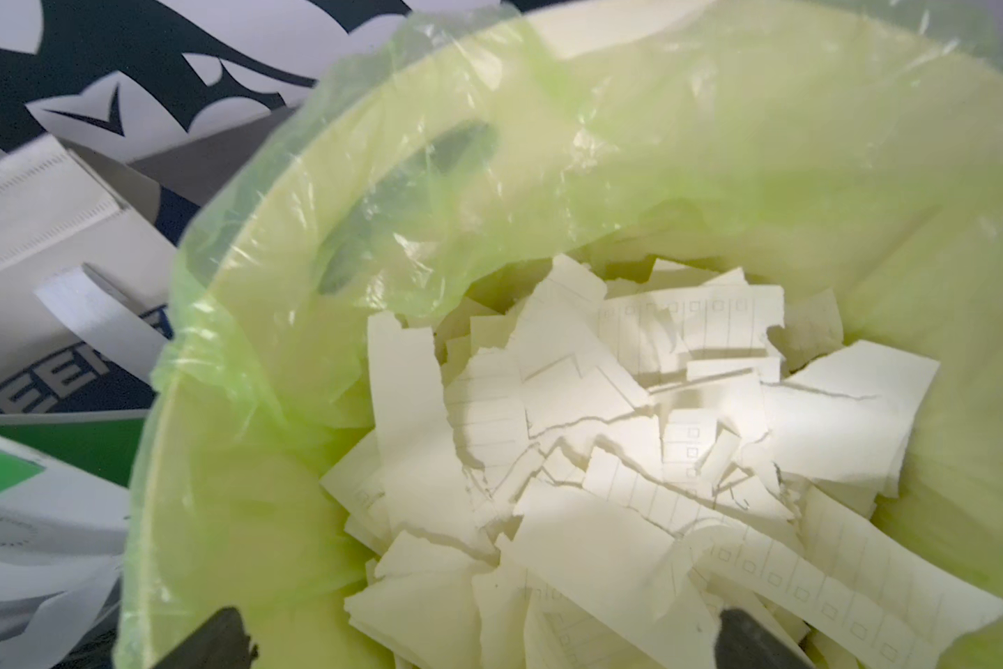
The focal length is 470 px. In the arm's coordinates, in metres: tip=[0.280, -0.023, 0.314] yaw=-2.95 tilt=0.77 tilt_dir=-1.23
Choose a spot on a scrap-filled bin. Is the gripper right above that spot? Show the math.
Scrap-filled bin: pixel (809, 140)
Going straight down, the gripper lands at: (531, 577)
Error right in the picture ≈ 0.090 m
Error up in the picture ≈ 0.120 m
Picture right, in the arm's axes = (cos(yaw), sin(yaw)) = (cos(-2.95), sin(-2.95)) = (-0.982, -0.190)
Picture up, in the arm's axes = (-sin(yaw), cos(yaw)) = (0.190, -0.982)
Move = error right × picture right + error up × picture up = 0.090 × (-0.982, -0.190) + 0.120 × (0.190, -0.982) = (-0.066, -0.135) m
Target = tip + move = (0.280, -0.023) + (-0.066, -0.135) = (0.214, -0.158) m
Length of the move = √((-0.066)² + (-0.135)²) = 0.150 m
Lined up (within 0.02 m)? 0.150 ≥ 0.02, so no
